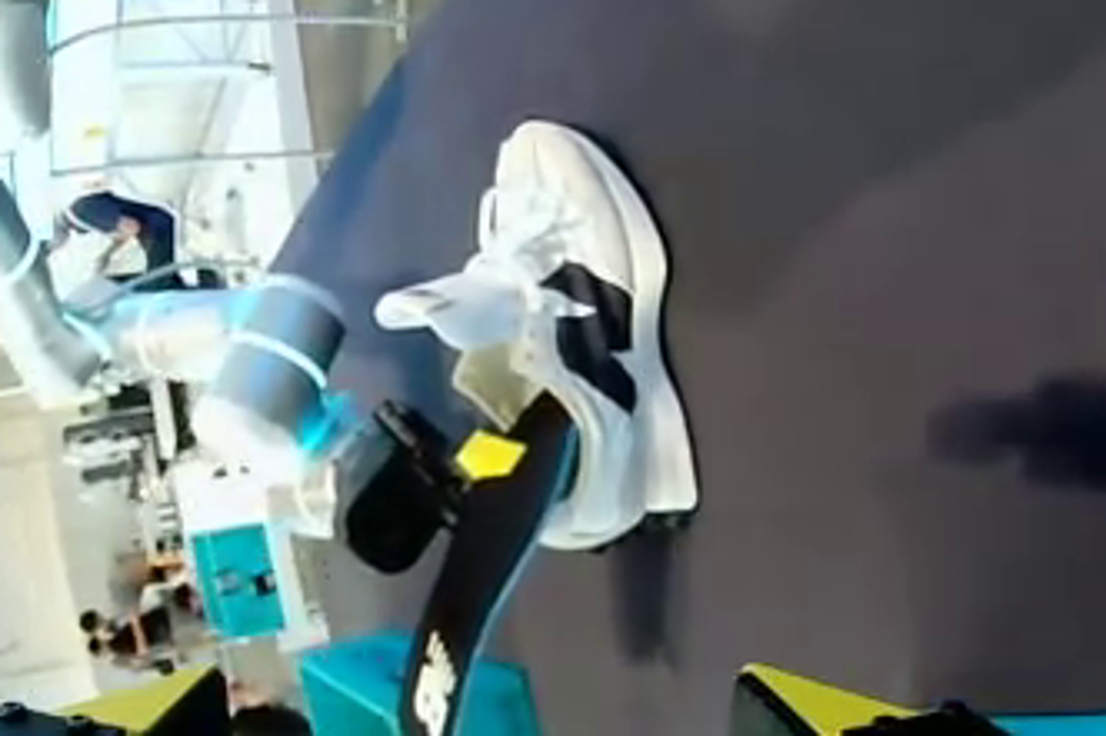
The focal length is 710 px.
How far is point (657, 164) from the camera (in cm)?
42.4
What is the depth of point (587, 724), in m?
0.571
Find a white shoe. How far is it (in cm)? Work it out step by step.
Location: (551, 311)
Endpoints: (484, 408), (668, 271)
Apparent span = sqrt((668 - 484)^2 + (408 - 271)^2) = 229 px
True span ≈ 14.6 cm
Depth = focal length * true span / apparent span = 710 * 14.6 / 229 = 45.3 cm
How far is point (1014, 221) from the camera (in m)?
0.241
